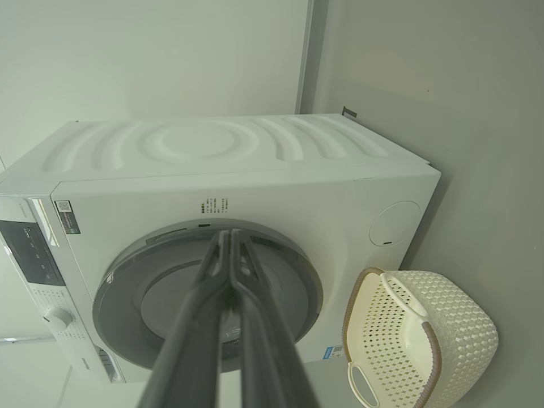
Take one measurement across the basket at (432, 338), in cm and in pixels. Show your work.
Physical size ≈ 30.0 cm
Edge pixels: (343, 338), (497, 338)
Size in the image = 497 - 343 = 154 px
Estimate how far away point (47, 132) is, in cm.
96.3
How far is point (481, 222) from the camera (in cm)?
45.2
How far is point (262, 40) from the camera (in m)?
0.91
